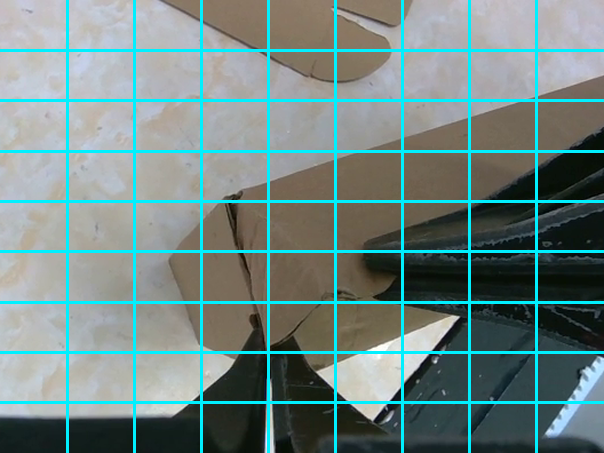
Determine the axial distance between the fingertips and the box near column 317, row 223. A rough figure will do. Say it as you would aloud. seventeen millimetres
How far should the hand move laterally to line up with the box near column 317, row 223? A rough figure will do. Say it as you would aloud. right: twelve millimetres
